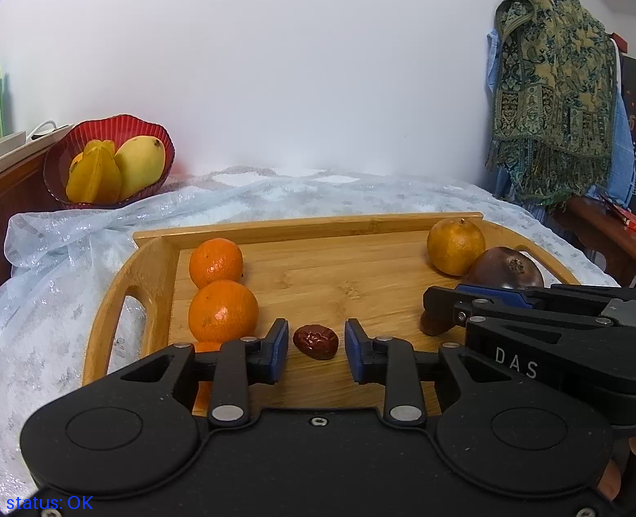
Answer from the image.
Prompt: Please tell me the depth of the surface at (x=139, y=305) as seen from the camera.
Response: About 0.188 m

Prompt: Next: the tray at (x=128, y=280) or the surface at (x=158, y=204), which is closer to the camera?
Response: The tray at (x=128, y=280)

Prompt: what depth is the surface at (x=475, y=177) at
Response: About 0.704 m

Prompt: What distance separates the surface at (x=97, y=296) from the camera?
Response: About 0.199 m

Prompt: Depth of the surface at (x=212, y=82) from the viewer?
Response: About 0.463 m

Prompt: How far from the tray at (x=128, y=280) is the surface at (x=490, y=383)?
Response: About 0.200 m

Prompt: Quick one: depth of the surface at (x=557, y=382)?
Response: About 0.064 m

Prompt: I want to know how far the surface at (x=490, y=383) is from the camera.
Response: About 0.065 m

